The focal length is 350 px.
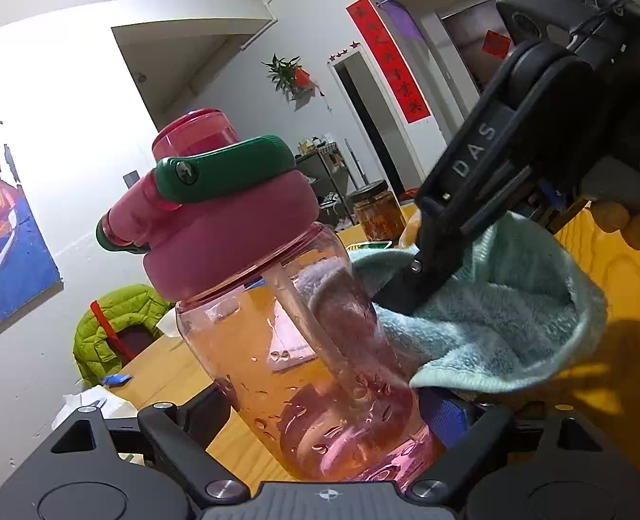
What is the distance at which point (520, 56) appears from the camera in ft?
0.300

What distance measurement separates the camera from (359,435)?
0.119 metres

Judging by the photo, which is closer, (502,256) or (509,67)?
(509,67)

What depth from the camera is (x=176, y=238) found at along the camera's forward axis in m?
0.098

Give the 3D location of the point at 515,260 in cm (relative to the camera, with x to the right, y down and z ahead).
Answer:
(8.3, -0.1, 13.4)

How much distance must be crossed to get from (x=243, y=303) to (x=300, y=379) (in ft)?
0.106

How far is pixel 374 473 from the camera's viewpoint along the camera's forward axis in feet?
0.391

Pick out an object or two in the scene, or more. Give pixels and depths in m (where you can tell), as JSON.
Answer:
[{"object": "clear pink bottle", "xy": [278, 348]}, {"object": "wooden table", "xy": [632, 348]}, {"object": "bunched teal cloth", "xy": [490, 319], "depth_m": 0.133}, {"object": "pink lid", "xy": [230, 234], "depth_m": 0.099}]

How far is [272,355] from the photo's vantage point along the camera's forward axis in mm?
110

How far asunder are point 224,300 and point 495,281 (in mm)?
111

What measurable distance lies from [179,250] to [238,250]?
1.8cm

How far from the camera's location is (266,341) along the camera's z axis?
108 millimetres

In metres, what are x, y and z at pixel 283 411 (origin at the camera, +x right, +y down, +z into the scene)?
(-0.013, 0.052, 0.114)

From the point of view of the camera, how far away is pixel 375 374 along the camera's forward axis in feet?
0.398

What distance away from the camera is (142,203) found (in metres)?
0.092

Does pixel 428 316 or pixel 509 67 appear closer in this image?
pixel 509 67
